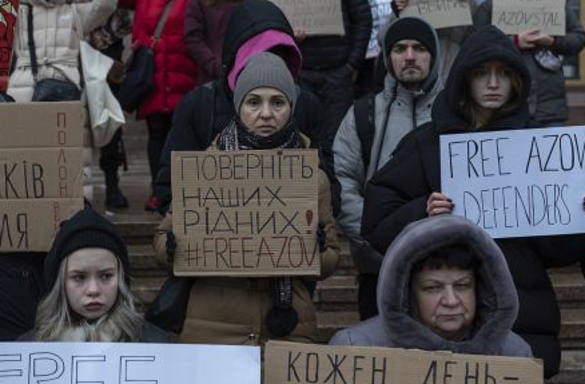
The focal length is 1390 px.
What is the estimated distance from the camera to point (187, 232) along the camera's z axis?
4.48 metres

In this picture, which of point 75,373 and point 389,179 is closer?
point 75,373

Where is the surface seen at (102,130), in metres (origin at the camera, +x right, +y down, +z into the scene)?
(-1.05, -0.34, 7.61)

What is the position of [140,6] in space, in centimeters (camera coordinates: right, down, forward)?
(-96, -118, 875)

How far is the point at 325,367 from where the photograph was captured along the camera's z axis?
358 centimetres

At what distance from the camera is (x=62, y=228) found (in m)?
3.88

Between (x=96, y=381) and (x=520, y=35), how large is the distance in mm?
4742

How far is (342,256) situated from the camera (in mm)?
7947

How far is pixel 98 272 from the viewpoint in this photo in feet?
12.3

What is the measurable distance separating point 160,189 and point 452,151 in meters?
1.06

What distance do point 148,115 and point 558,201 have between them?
4362 millimetres

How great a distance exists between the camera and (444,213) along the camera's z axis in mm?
4558

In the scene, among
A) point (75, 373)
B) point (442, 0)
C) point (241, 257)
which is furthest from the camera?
point (442, 0)

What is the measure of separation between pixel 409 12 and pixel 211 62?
117cm

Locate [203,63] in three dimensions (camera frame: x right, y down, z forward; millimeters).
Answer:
(-519, -751, 8117)

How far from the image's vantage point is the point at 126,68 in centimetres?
852

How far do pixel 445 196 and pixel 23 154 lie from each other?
4.54 ft

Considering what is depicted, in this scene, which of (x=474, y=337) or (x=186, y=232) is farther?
(x=186, y=232)

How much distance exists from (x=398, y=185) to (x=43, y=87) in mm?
1620

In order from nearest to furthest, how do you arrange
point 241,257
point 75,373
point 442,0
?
1. point 75,373
2. point 241,257
3. point 442,0

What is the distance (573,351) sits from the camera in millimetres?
7203

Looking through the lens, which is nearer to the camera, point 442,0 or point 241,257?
point 241,257

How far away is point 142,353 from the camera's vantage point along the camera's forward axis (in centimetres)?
355
